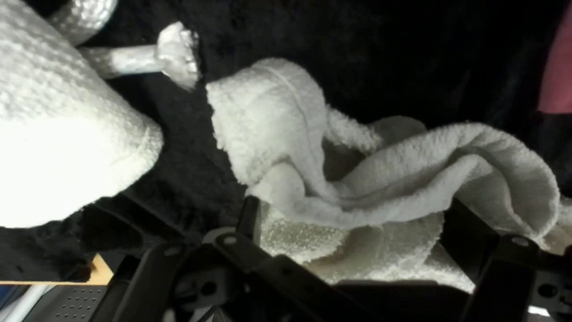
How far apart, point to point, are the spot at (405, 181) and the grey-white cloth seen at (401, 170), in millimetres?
5
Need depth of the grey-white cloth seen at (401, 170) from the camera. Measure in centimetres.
12.7
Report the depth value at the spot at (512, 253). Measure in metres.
0.107
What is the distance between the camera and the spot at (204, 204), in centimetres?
19.1
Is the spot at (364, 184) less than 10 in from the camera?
yes
